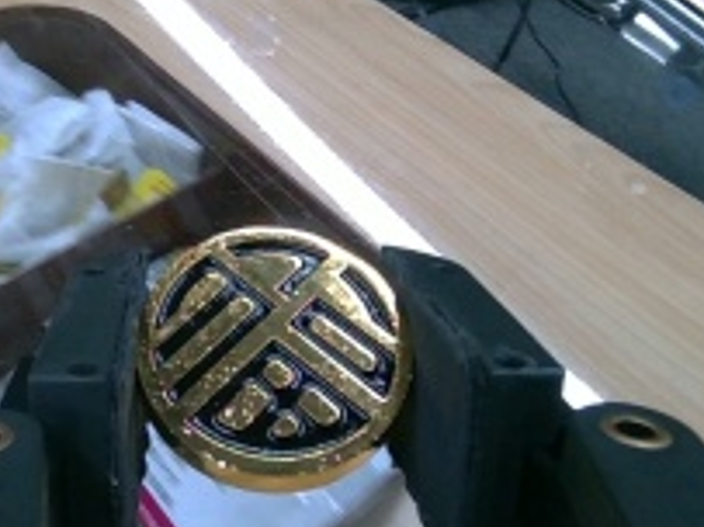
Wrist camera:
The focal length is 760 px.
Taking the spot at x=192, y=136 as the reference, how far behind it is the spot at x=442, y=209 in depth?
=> 7.2 cm
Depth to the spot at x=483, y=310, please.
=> 8.8 cm
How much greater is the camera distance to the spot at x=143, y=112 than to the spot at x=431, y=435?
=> 20.8 cm
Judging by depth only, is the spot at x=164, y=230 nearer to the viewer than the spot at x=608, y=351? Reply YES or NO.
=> YES
